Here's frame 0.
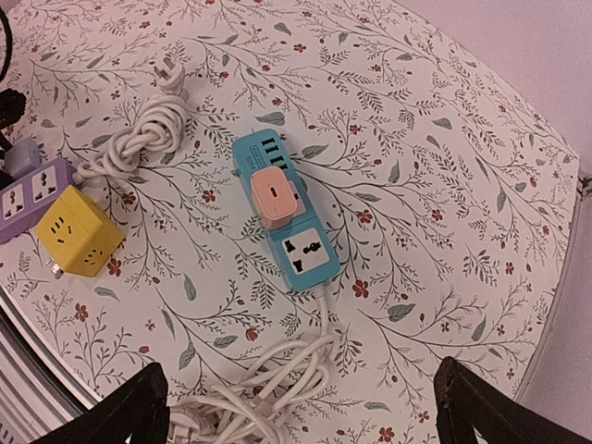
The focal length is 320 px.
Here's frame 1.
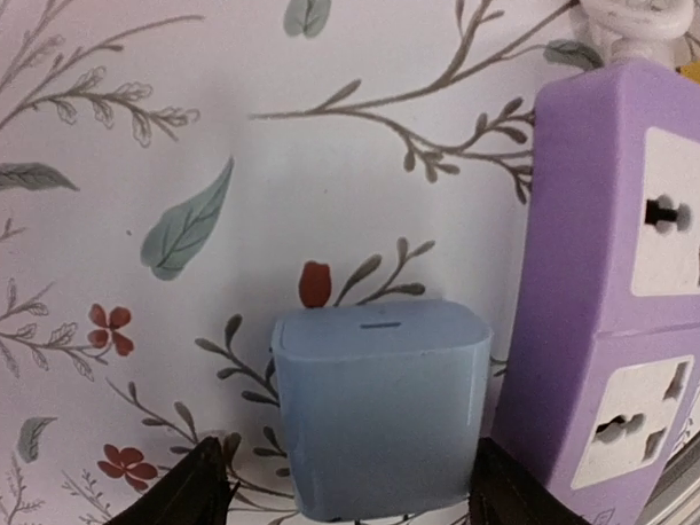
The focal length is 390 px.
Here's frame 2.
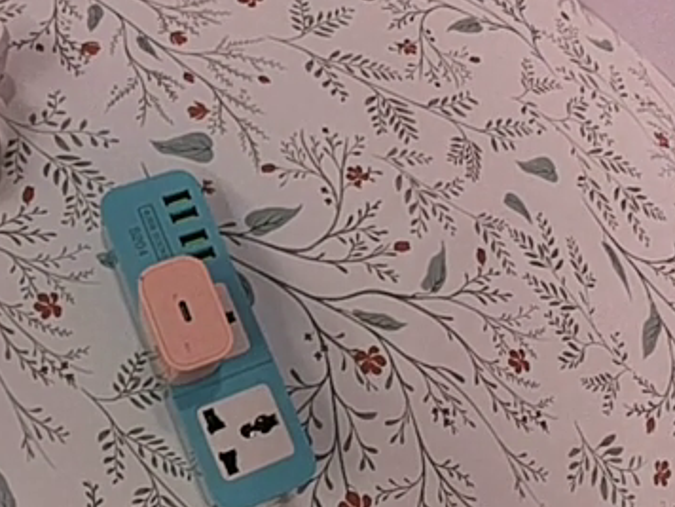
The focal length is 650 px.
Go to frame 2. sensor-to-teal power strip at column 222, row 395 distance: 0.270 m
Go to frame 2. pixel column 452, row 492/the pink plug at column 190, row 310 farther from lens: Pixel column 452, row 492
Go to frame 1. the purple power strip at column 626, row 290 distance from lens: 0.063 m
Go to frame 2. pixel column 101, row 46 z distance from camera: 0.355 m
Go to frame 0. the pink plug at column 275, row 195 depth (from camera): 0.247 m
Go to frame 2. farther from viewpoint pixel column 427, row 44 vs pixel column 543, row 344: Pixel column 427, row 44
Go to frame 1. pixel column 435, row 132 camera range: 0.084 m
